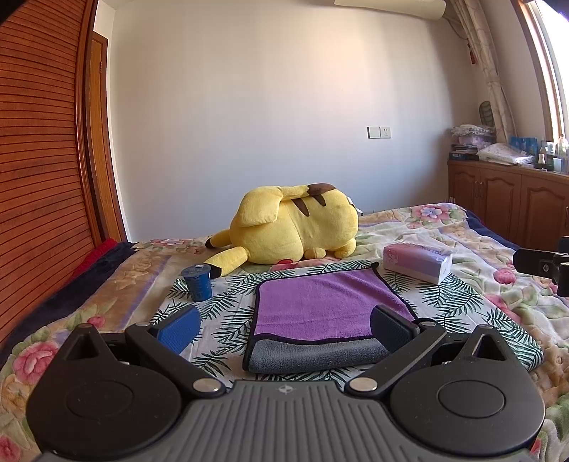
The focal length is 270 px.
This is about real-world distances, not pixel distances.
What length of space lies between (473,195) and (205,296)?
1.774 metres

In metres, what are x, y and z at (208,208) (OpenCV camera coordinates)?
(-0.552, -0.264, 1.771)

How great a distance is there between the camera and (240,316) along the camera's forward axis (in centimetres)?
49.0

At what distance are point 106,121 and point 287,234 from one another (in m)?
1.739

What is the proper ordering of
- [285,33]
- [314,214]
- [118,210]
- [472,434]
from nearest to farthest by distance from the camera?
[472,434] < [314,214] < [285,33] < [118,210]

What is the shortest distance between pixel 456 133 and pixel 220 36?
5.963 ft

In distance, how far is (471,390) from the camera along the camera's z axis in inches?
1.91

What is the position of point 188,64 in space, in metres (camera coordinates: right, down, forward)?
(-0.688, -1.255, 1.419)

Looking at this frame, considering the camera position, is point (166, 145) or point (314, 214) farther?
point (166, 145)

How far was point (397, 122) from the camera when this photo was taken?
1614 mm

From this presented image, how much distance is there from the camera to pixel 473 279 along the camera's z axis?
0.531m

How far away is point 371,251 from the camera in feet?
2.558

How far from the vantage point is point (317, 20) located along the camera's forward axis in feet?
4.417

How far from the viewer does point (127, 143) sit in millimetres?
1573

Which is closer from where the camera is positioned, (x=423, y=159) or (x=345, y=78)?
(x=345, y=78)

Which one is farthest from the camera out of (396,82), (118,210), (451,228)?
(118,210)

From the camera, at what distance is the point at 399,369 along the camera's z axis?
0.214ft

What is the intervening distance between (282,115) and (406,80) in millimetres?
968

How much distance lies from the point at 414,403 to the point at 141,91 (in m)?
2.111

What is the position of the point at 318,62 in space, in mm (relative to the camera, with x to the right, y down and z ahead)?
(211, -1247, 1467)

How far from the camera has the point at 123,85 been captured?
1415mm

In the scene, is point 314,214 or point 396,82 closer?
point 314,214

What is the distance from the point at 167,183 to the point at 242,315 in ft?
5.033
